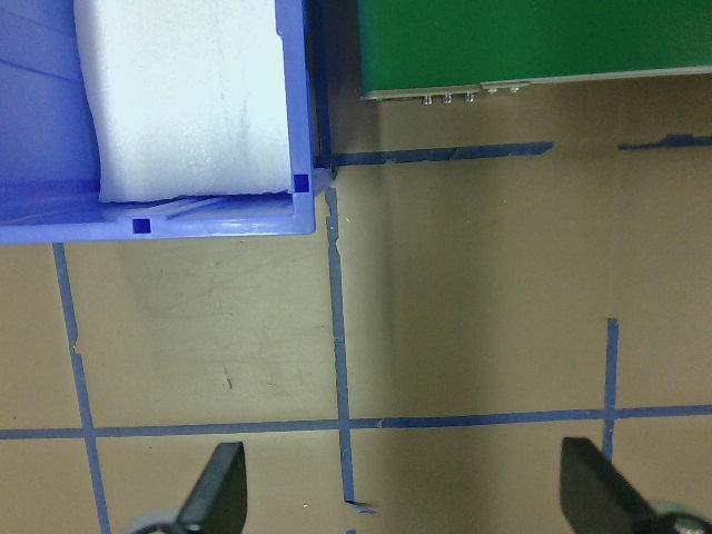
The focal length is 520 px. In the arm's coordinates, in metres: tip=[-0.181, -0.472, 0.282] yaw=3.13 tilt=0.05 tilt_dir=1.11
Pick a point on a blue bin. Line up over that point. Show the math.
Blue bin: pixel (50, 205)
Spot straight below the gripper: (382, 282)
Offset right in the image ≈ -0.230 m
Offset up in the image ≈ 0.073 m
Image right, in the arm's axes = (cos(yaw), sin(yaw)) = (cos(3.13), sin(3.13)) = (-1.000, 0.012)
Image up, in the arm's axes = (-sin(yaw), cos(yaw)) = (-0.012, -1.000)
Move = offset right × image right + offset up × image up = -0.230 × (-1.000, 0.012) + 0.073 × (-0.012, -1.000) = (0.229, -0.076) m
Target = tip + move = (-0.181, -0.472) + (0.229, -0.076) = (0.048, -0.548) m
Distance to move = √(0.229² + (-0.076)²) = 0.241 m
Lined up before the move (within 0.02 m)? 0.241 ≥ 0.02, so no
